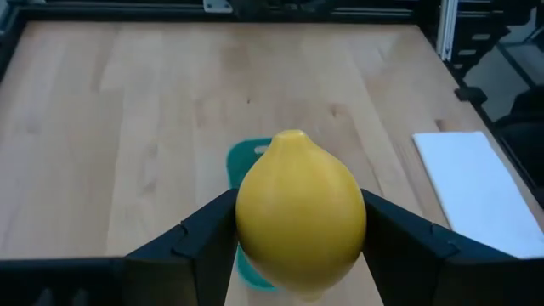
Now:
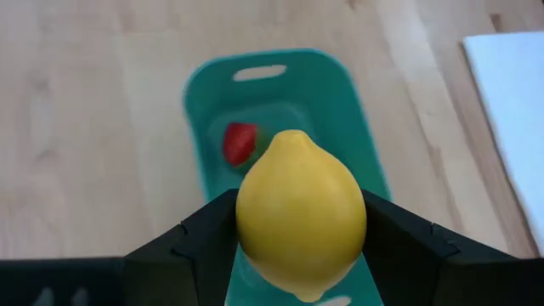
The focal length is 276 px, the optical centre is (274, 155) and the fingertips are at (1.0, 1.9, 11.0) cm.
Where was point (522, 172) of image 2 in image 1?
[462, 226]
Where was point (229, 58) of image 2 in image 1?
[252, 139]
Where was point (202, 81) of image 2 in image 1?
[236, 152]
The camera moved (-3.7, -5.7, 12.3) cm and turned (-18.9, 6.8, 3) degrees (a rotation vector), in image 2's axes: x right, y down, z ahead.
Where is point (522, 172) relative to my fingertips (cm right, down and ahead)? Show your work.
Same point in image 1: (462, 226)
Lens distortion: small
With the camera's turn undone = (462, 226) rotated by (18.9, -6.8, -3) degrees = (415, 124)
Parallax in x = 415 - 522 = -107 px
Pixels from centre = 415 - 274 = 141 px
Depth = (focal length · move right - pixels from centre · move ahead) / parallax = (276 · (-3.7) - 141 · 12.3) / (-107) = (-1021.2 - 1734.3) / (-107) = -2755.5 / (-107) = 25.8 cm
Right of the camera ≈ 23.5 cm
Down from the camera ≈ 1.6 cm
Offset = (right, down, depth) - fingertips = (23.5, 1.6, 25.8) - (1.0, 1.9, 11.0) = (22.5, -0.3, 14.8) cm
Would the fingertips close on that exact spot? no
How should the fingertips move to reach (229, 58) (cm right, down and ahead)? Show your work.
Same point in image 1: (252, 139)
Lens distortion: small
With the camera's turn undone = (252, 139) rotated by (18.9, -6.8, -3) degrees = (212, 43)
Parallax in x = 212 - 229 = -17 px
Pixels from centre = 212 - 274 = -62 px
Depth = (focal length · move right - pixels from centre · move ahead) / parallax = (276 · (-3.7) - (-62) · 12.3) / (-17) = (-1021.2 - (-762.6)) / (-17) = -258.6 / (-17) = 15.2 cm
Right of the camera = (x - centre x) · depth / focal length = (229 - 274) · 15.2 / 276 = -2.5 cm
Down from the camera = (y - centre y) · depth / focal length = (58 - 155) · 15.2 / 276 = -5.3 cm
Offset = (right, down, depth) - fingertips = (-2.5, -5.3, 15.2) - (1.0, 1.9, 11.0) = (-3.5, -7.2, 4.2) cm
Would the fingertips close on that exact spot? no
